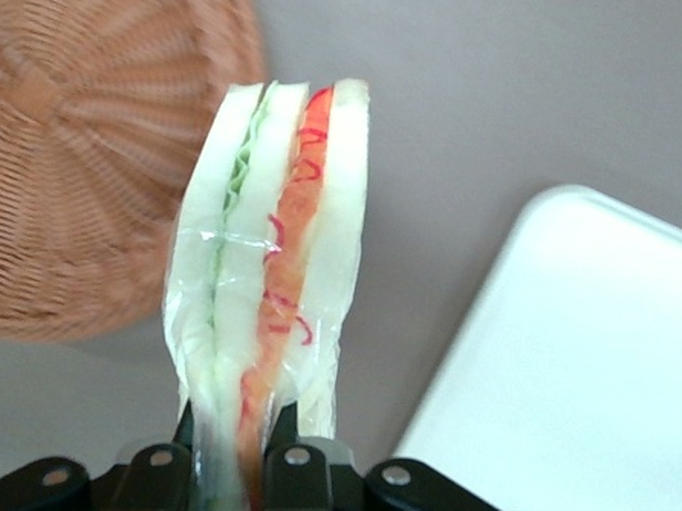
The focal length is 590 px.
When you look at this picture and think about how far things are from the camera, which would you say is nearer, the sandwich @ 269,257 or the surface at 431,450?
=> The sandwich @ 269,257 sits closer.
When you look at this picture and think about how far things are from the camera, which would you say is nearer, the surface at 334,449 or the surface at 441,39?
=> The surface at 334,449 sits closer.
What is the depth value of the surface at 331,78?
=> 36.8 centimeters, roughly.
The surface at 383,152 is how far from the camera?
=> It's 38.1 centimeters away.
what depth is the surface at 454,288 at
=> 40.6 centimeters, roughly.
From the camera's point of view, is the surface at 586,187 more than 20 centimeters away? Reply YES or NO.
=> YES
